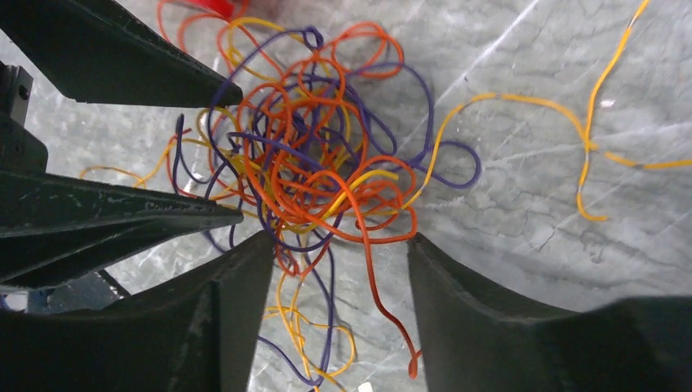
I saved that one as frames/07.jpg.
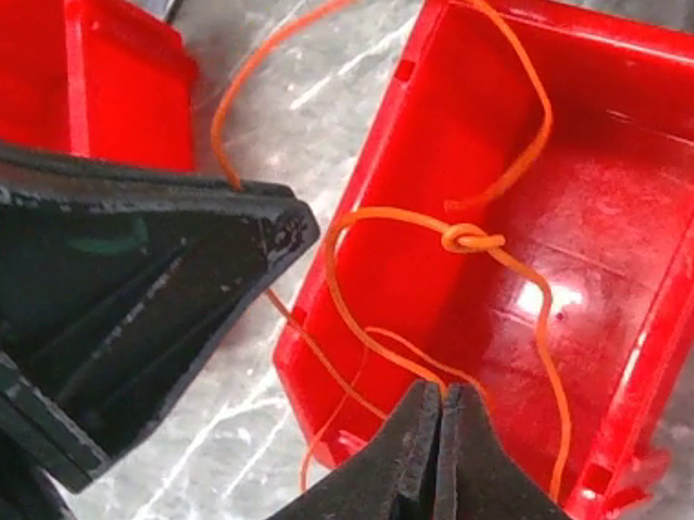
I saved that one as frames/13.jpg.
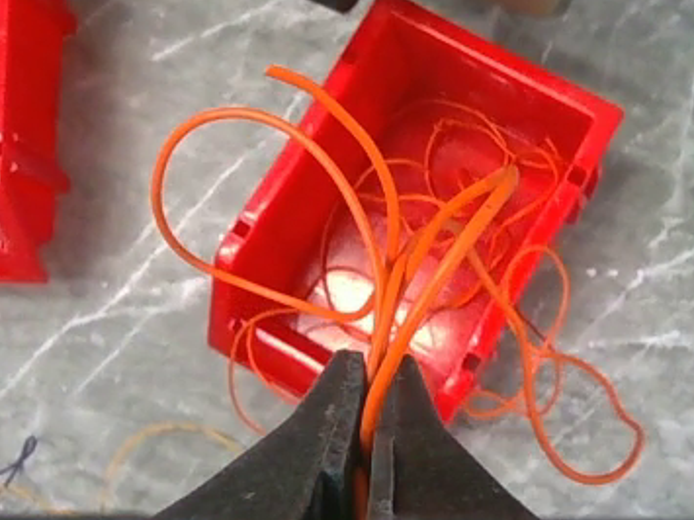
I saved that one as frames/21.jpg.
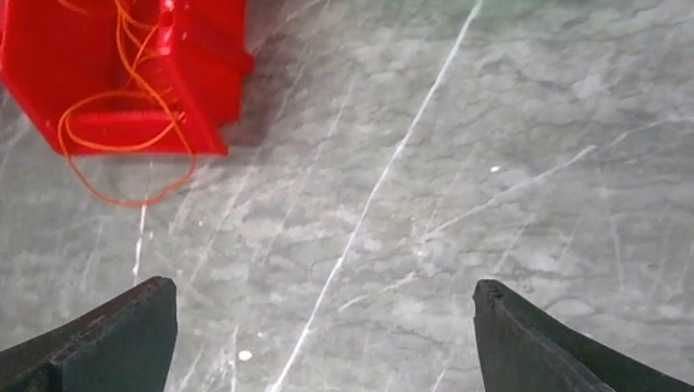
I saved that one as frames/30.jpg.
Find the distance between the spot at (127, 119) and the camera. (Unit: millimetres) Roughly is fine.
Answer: 333 mm
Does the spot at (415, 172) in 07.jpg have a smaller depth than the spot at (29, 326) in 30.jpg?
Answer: yes
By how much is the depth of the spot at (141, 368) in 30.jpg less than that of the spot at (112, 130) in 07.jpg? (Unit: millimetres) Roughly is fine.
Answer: 173 mm
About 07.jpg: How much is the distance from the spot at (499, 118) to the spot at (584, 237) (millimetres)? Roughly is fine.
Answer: 60 mm
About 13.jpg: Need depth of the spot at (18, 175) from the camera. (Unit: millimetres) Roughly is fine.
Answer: 162 mm
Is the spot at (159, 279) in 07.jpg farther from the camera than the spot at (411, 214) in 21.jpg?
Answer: no
